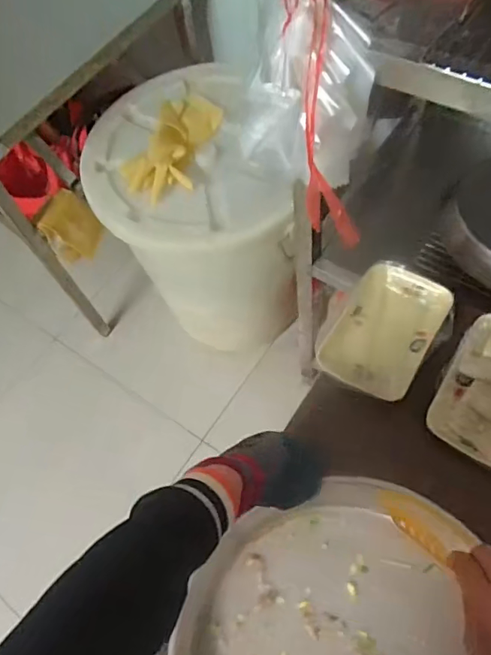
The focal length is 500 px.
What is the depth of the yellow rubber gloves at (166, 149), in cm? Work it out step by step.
Edges: (208, 100), (144, 195)
Actual size: about 24.6 cm
Size in pixels = sqrt((208 - 144)^2 + (195 - 100)^2) = 115 px
Distance = focal length * actual size / size in pixels = 500 * 24.6 / 115 = 107.0 cm
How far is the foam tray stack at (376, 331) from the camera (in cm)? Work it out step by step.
Edges: (413, 272), (353, 389)
Actual size: about 17.4 cm
Size in pixels = sqrt((413 - 353)^2 + (389 - 272)^2) = 131 px
Distance = focal length * actual size / size in pixels = 500 * 17.4 / 131 = 66.4 cm
